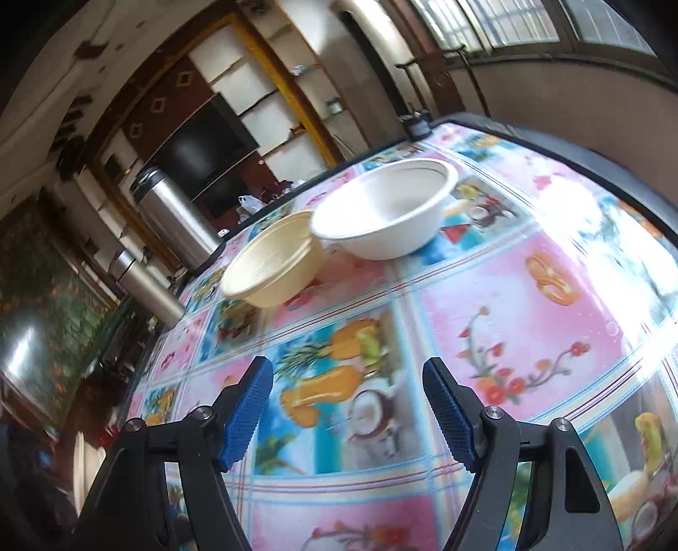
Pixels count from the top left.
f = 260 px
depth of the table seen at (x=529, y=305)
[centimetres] 14.0 centimetres
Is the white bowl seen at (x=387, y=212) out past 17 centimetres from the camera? yep
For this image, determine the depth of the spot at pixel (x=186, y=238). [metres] 0.547 metres
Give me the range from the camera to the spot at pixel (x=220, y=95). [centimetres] 154.8 centimetres
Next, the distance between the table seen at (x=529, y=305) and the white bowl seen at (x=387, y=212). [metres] 0.201 metres
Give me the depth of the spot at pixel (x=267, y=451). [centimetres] 16.4 centimetres
